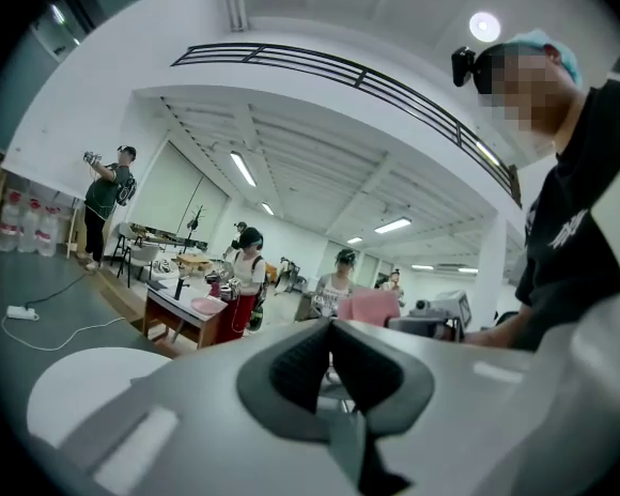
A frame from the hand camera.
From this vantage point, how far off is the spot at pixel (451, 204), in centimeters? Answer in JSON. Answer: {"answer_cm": 193.5}
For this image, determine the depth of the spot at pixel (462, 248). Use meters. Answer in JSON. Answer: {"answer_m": 3.145}
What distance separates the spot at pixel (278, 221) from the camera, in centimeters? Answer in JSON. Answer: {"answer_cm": 590.9}
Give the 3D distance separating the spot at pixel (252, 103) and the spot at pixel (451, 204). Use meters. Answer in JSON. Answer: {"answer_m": 3.071}
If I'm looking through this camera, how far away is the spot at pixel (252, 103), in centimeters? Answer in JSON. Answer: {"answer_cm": 132.1}
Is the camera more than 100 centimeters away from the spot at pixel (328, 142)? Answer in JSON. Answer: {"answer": true}
